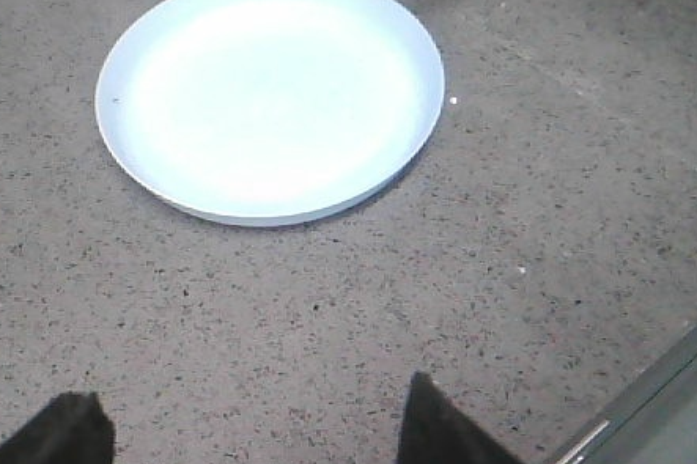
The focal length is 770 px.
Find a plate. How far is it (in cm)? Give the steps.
Pixel: (265, 96)
Endpoints: (96, 98), (442, 98)
Apparent span = 442 − 96 = 346 px
Real span ≈ 18.3 cm
Depth = focal length × real span / apparent span = 770 × 18.3 / 346 = 40.7 cm
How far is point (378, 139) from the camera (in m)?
0.400
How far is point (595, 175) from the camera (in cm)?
38.1
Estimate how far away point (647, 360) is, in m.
0.326
